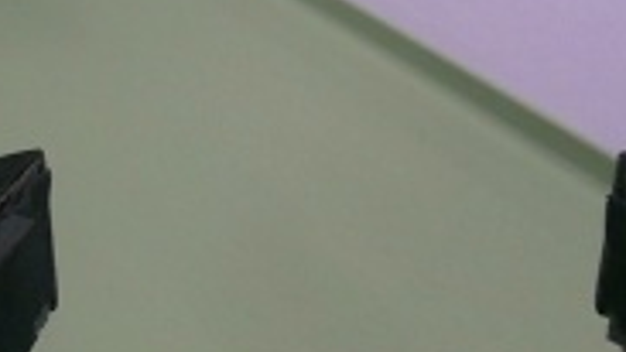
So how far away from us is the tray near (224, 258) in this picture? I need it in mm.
The camera is 254 mm from the tray near (224, 258).
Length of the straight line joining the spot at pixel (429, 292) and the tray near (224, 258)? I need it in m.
It's about 0.069 m.
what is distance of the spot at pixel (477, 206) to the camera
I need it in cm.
The depth is 25.9 cm.
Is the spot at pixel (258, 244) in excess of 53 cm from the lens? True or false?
False
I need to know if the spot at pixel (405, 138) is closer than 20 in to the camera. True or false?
True
